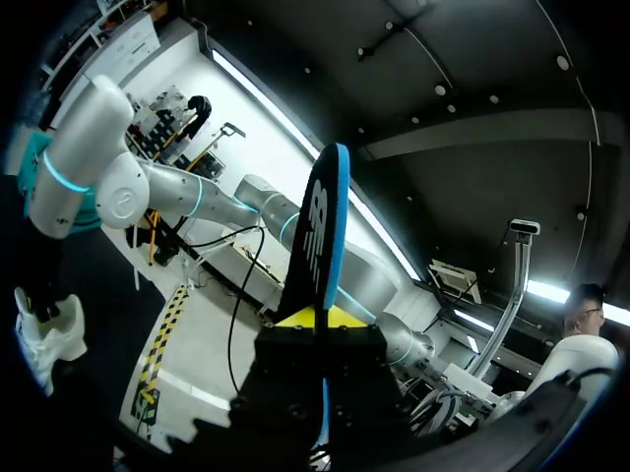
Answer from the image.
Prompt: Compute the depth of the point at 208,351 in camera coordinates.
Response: 4.8 feet.

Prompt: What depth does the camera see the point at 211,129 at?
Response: 8.4 feet.

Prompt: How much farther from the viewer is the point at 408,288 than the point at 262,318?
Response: 4.2 feet.

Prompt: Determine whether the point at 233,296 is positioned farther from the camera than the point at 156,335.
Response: Yes.

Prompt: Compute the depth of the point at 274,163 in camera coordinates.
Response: 9.8 feet.

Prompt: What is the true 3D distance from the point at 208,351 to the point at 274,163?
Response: 8.7 feet.

